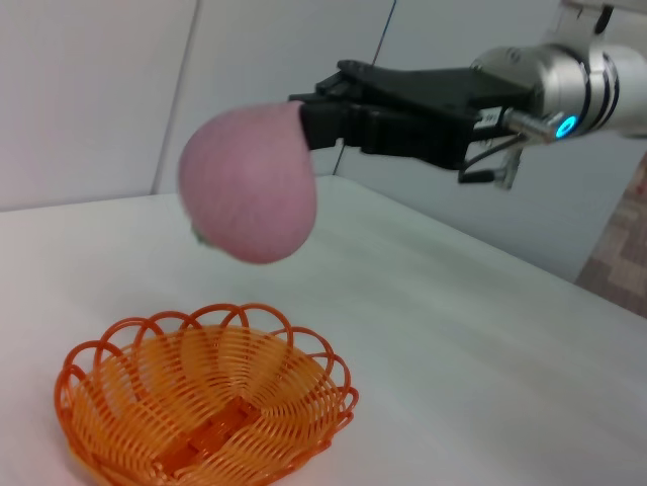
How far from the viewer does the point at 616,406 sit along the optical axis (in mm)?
516

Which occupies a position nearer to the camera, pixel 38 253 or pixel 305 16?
pixel 38 253

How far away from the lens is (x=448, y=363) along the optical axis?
485 mm

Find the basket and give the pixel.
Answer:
[207, 410]

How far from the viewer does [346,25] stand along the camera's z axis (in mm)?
766

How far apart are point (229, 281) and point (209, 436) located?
18.3 cm

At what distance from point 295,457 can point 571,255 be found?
0.637 metres

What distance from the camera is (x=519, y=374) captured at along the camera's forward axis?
51.1 cm

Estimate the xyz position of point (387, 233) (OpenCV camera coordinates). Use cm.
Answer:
(8.6, -1.5, 74.6)

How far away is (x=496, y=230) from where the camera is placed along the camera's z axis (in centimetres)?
85.8

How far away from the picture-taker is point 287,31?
670 millimetres

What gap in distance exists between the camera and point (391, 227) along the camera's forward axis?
30.54 inches

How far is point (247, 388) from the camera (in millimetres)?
366

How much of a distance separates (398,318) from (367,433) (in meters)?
0.175

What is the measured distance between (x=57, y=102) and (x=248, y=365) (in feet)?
0.835

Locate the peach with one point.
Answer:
(248, 182)

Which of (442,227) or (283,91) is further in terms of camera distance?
(442,227)

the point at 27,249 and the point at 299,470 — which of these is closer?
the point at 299,470

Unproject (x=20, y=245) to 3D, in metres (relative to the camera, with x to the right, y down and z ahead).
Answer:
(-0.208, 0.000, 0.438)
